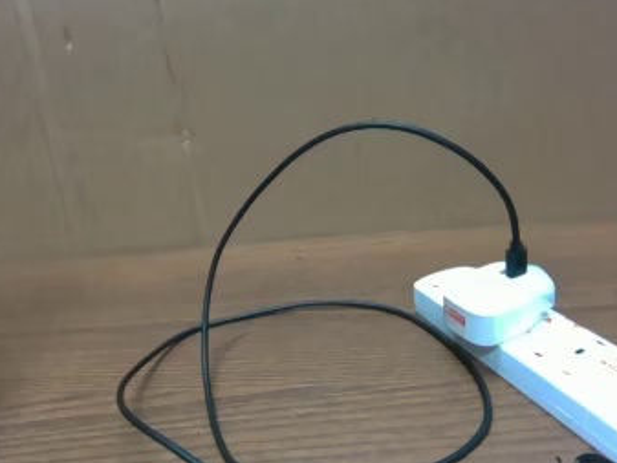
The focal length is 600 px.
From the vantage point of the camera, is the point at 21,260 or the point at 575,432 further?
the point at 21,260

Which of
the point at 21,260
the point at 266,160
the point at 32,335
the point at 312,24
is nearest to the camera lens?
the point at 32,335

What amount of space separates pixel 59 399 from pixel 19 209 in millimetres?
311

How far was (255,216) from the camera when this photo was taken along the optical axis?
2.081 feet

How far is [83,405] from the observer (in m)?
0.41

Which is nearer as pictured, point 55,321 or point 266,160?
point 55,321

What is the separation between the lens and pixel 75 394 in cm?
41.9

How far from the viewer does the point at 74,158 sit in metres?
0.62

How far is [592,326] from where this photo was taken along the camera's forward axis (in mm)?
435

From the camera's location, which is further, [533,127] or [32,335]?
[533,127]

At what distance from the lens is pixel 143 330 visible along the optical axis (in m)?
0.50

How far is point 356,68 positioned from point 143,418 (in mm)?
368

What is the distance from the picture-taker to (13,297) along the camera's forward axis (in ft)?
1.90

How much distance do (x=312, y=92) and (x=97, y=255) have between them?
0.30 meters

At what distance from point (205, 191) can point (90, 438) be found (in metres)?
0.31

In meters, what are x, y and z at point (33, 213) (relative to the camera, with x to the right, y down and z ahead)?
(-0.308, -0.020, 0.651)

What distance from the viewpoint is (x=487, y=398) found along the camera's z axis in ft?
1.21

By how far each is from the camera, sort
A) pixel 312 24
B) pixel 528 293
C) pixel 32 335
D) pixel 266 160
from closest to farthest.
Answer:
pixel 528 293 < pixel 32 335 < pixel 312 24 < pixel 266 160

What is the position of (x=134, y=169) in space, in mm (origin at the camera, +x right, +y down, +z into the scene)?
(-185, -65, 624)

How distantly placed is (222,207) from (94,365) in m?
0.23

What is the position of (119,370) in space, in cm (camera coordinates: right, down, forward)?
(-14.5, 10.7, 44.4)

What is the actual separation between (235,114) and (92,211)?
0.20 metres

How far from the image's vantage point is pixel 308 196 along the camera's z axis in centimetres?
62.3
